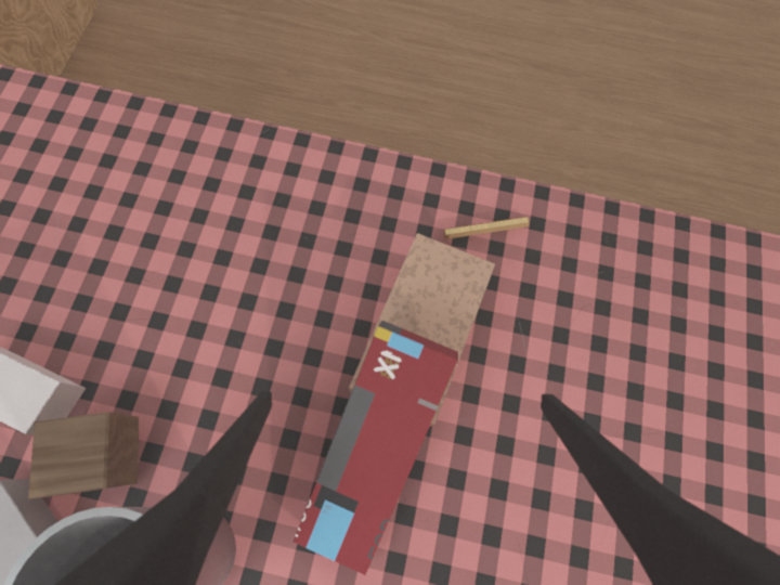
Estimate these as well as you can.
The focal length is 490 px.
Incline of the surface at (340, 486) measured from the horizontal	28 deg
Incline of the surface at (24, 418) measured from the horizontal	0 deg
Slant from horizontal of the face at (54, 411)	90 deg
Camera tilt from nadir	18 deg
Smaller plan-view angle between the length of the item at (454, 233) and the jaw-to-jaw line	11 deg
